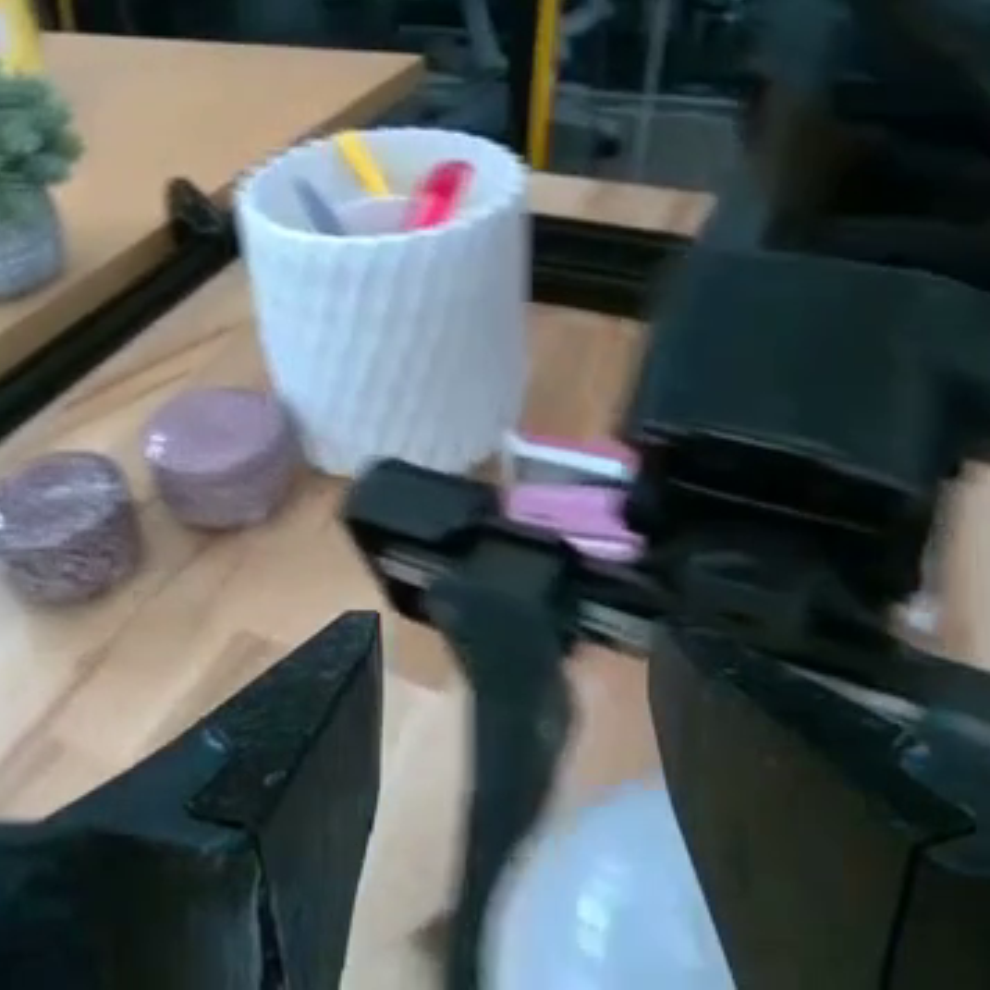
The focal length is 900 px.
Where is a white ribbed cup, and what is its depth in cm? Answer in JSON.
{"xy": [386, 298], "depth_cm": 34.1}
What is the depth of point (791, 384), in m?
0.138
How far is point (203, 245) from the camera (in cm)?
58.7
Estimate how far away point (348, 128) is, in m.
0.823
